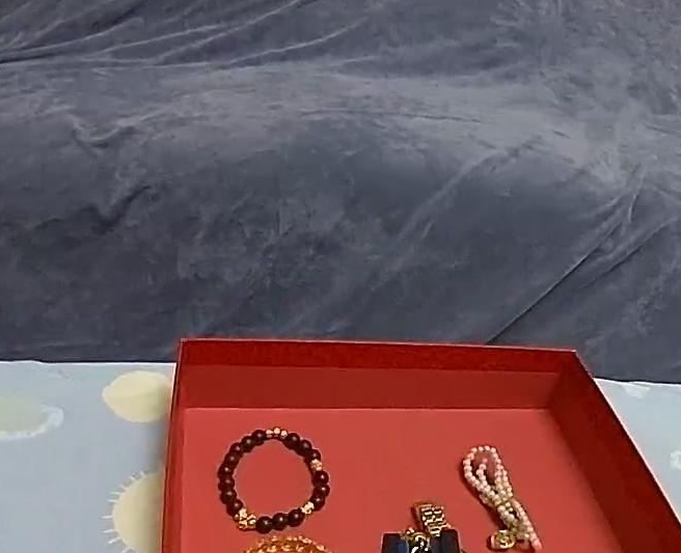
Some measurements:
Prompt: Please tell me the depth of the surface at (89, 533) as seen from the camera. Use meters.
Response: 0.278 m.

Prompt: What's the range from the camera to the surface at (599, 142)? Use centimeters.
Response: 96.3 cm.

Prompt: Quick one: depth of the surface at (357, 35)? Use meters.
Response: 1.073 m.

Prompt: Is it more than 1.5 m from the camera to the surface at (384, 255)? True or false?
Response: False.

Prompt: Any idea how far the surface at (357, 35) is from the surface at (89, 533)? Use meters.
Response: 0.972 m.

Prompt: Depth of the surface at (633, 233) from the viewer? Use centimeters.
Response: 85.9 cm.

